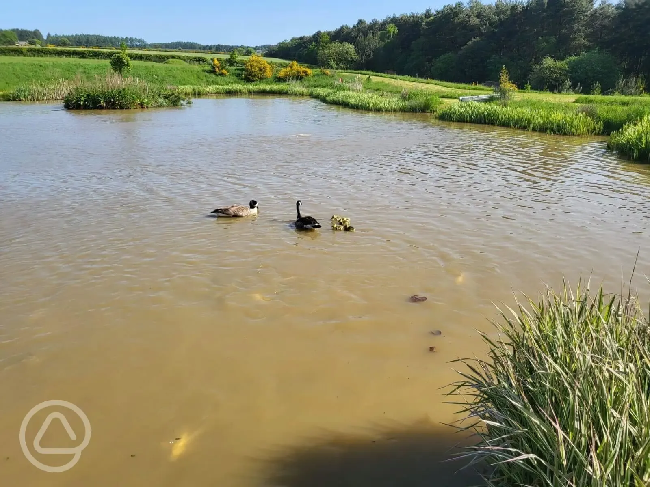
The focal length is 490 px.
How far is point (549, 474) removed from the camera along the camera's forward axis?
234 cm

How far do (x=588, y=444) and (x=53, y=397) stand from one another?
13.0ft

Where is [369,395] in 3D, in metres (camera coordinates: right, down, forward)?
(0.39, 1.31, 4.20)

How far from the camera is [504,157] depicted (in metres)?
15.4

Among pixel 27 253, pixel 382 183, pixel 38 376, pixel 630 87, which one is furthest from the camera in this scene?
pixel 630 87

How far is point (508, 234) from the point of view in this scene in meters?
8.23

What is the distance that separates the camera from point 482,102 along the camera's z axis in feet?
90.5

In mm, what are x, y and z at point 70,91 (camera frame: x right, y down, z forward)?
(-15439, -9254, 29500)

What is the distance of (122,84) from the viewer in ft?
101

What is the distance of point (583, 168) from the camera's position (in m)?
13.9

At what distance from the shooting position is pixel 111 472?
3.38 metres

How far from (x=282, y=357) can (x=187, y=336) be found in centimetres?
107

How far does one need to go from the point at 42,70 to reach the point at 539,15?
55662mm

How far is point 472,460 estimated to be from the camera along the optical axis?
8.96 feet

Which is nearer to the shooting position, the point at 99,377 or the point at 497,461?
the point at 497,461

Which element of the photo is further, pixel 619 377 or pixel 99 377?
pixel 99 377

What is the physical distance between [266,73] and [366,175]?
175 feet

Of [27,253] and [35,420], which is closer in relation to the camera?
[35,420]

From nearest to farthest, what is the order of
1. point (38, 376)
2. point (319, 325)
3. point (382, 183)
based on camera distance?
point (38, 376) < point (319, 325) < point (382, 183)

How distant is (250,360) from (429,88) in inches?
1615

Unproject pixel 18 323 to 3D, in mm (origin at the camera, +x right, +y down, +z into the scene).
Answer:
(-3291, 860, 5215)

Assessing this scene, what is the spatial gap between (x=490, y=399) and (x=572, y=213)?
7.79m

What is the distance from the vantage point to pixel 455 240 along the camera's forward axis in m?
7.89
